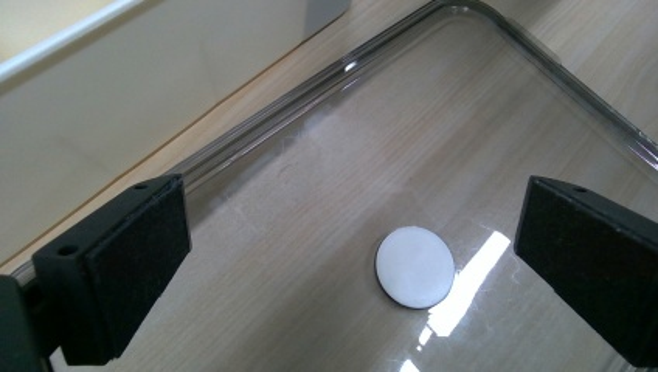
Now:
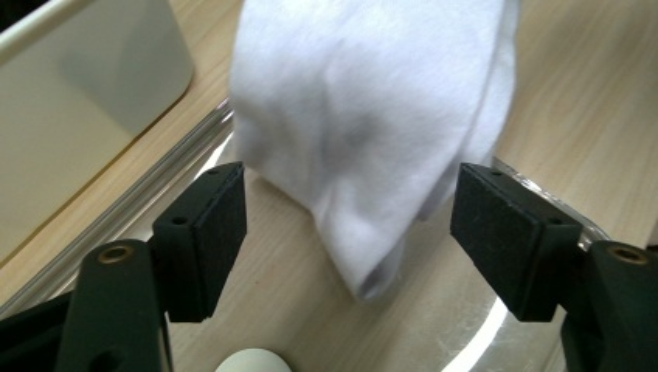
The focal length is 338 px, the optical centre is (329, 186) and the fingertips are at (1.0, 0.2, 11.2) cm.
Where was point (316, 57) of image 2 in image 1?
out of view
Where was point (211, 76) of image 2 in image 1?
[364, 5]
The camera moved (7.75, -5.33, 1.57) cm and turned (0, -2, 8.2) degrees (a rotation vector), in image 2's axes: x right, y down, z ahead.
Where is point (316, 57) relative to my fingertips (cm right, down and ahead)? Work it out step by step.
Match in image 1: out of view, so can't triangulate
Depth by eye: about 10.7 cm
Right of the camera = (x - centre x) * depth / focal length = (316 - 329) * 10.7 / 338 = -0.4 cm
Down from the camera = (y - centre y) * depth / focal length = (57 - 186) * 10.7 / 338 = -4.1 cm
From the fingertips = (right, down, depth) - fingertips = (-0.4, -4.1, 10.7) - (1.0, 0.2, 11.2) = (-1.4, -4.3, -0.5) cm
Would the fingertips close on that exact spot? no
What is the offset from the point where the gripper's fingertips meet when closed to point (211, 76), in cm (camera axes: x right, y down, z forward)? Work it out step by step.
Match in image 1: (364, 5)
Lens distortion: small
With the camera's turn undone = (364, 5) rotated by (0, 2, -8.2) degrees = (350, 0)
Parallax in x = 350 - 211 = 139 px
Pixels from centre = 350 - 329 = 21 px
Depth = (focal length * move right - pixels from centre * move ahead) / parallax = (338 * 7.75 - 21 * 1.57) / 139 = (2619.5 - 32.97) / 139 = 2586.53 / 139 = 18.6 cm
Right of the camera = (x - centre x) * depth / focal length = (211 - 329) * 18.6 / 338 = -6.5 cm
Down from the camera = (y - centre y) * depth / focal length = (76 - 186) * 18.6 / 338 = -6.1 cm
From the fingertips = (right, down, depth) - fingertips = (-6.5, -6.1, 18.6) - (1.0, 0.2, 11.2) = (-7.5, -6.3, 7.4) cm
Would the fingertips close on that exact spot? no
